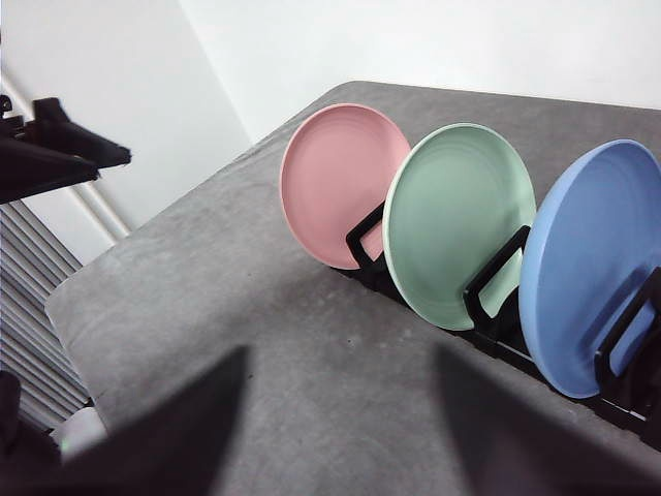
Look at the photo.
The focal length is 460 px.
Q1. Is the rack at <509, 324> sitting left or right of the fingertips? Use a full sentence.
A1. Relative to the gripper, the rack at <509, 324> is on the right.

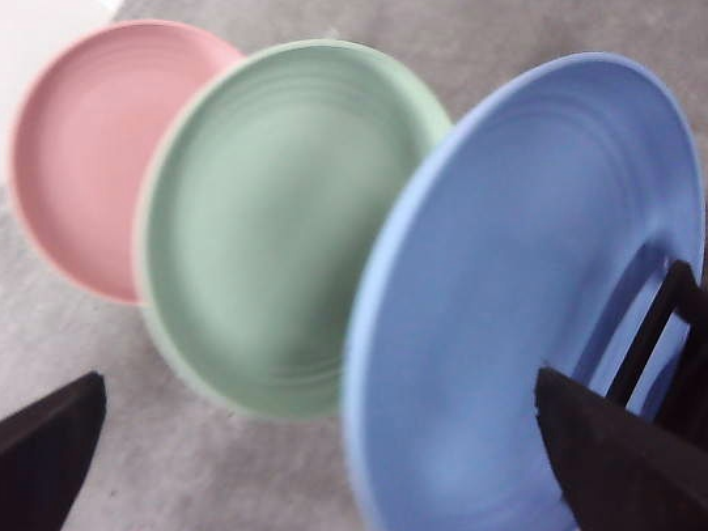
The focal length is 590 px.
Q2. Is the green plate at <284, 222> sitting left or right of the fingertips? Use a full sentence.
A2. Relative to the gripper, the green plate at <284, 222> is on the left.

